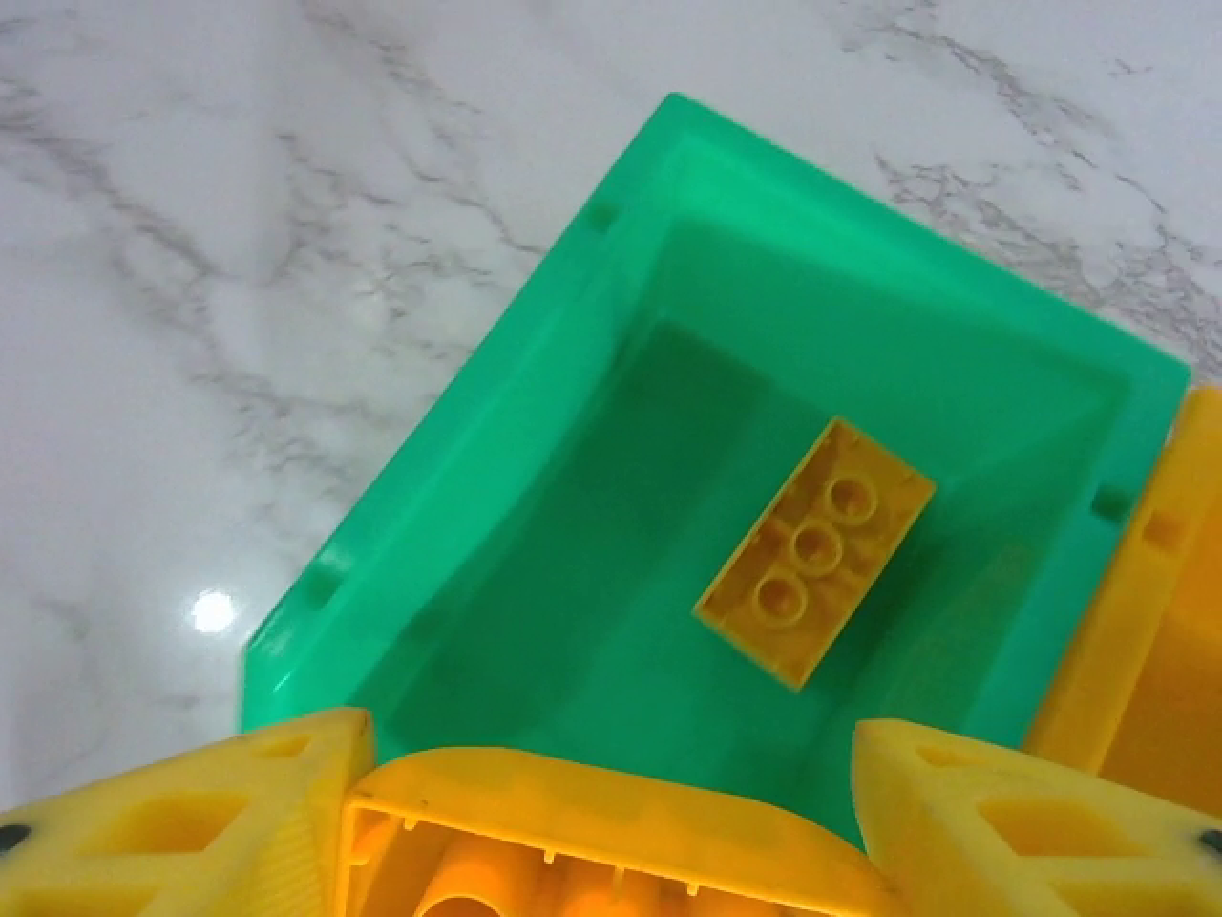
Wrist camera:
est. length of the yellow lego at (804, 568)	6.3 centimeters
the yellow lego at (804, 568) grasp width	3.1 centimeters
